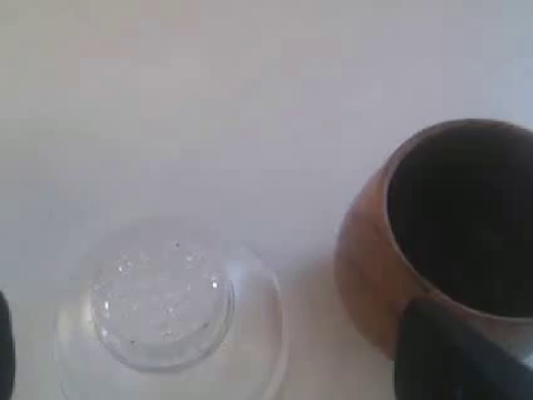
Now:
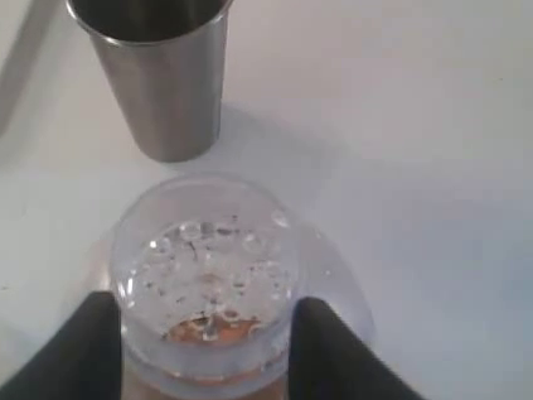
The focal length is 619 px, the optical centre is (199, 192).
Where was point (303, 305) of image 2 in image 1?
on the gripper
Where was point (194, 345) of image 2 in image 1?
moved
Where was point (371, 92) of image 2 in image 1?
out of view
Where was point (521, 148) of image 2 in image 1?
[137, 66]
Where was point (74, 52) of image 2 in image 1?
out of view
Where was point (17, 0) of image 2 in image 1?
out of view
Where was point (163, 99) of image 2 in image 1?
out of view
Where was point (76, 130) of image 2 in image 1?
out of view
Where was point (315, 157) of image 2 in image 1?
out of view
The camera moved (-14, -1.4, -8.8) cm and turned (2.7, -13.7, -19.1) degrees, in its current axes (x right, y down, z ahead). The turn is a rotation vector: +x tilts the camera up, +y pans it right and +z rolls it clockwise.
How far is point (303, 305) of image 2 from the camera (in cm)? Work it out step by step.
Match in image 1: it moves with the camera, so can't triangulate
Depth by eye: about 11.2 cm
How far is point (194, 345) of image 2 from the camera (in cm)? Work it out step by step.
Match in image 1: it moved, so can't triangulate
Depth by eye: about 13.4 cm
